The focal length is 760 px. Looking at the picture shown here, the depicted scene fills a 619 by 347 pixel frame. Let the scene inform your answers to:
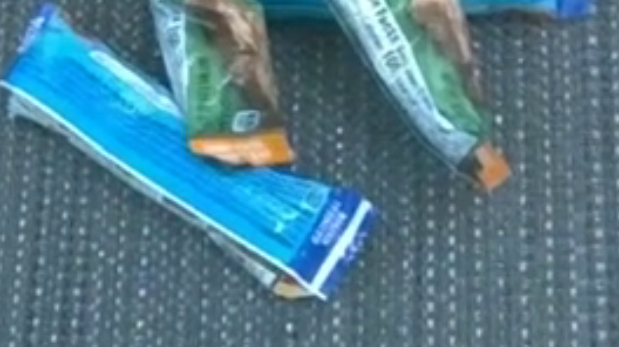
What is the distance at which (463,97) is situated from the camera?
226mm

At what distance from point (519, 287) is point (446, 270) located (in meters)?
0.023

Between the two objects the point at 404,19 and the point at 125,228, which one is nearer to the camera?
the point at 404,19

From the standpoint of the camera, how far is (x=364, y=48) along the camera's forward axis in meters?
0.233

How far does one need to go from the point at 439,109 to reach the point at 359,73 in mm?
46

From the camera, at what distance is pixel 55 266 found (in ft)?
0.819

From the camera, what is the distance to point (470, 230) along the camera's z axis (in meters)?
0.246

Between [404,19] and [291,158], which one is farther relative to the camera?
[291,158]

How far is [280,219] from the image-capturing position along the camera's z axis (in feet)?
0.755

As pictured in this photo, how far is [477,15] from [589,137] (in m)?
0.054

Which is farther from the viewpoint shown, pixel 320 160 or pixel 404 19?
pixel 320 160

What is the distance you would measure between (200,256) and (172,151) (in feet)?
0.120

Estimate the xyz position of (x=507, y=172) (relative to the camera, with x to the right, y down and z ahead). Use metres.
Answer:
(0.061, 0.000, 0.245)

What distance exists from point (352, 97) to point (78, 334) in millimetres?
120

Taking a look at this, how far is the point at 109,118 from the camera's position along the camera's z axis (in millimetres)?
241

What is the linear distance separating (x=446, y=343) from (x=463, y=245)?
31 millimetres

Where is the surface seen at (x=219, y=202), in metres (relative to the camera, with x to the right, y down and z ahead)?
(-0.028, 0.009, 0.232)

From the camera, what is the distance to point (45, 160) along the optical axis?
26.1 cm

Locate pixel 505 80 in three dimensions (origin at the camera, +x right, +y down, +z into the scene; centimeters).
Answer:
(6.3, -2.9, 25.9)

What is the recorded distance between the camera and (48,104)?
244 millimetres

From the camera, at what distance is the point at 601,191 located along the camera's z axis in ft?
0.810
